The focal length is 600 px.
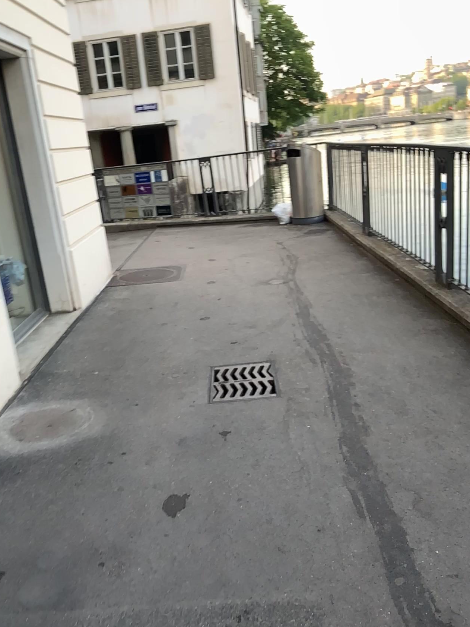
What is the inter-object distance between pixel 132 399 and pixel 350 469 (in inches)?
55.1

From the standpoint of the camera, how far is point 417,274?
16.4ft

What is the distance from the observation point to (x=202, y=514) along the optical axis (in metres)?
2.27

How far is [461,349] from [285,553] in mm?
2033

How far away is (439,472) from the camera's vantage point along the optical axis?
238cm

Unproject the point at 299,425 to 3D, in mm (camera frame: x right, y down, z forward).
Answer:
(316, 543, 2909)

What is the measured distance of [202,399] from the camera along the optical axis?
3.31 m

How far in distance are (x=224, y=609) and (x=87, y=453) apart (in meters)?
1.23

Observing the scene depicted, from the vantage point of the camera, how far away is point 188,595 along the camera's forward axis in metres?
1.87

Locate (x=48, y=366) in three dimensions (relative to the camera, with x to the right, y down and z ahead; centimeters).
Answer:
(-125, 35, 396)

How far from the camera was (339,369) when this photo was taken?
3.52 meters

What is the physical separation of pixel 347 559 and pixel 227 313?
3.03m

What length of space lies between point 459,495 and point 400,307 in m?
2.41

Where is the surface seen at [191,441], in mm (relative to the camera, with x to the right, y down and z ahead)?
(-210, 612, 2845)

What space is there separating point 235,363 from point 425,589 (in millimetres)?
2133

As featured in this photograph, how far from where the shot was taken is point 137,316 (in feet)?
16.3

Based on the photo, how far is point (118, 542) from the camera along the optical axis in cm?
216

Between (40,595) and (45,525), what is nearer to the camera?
(40,595)

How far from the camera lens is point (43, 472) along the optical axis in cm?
267
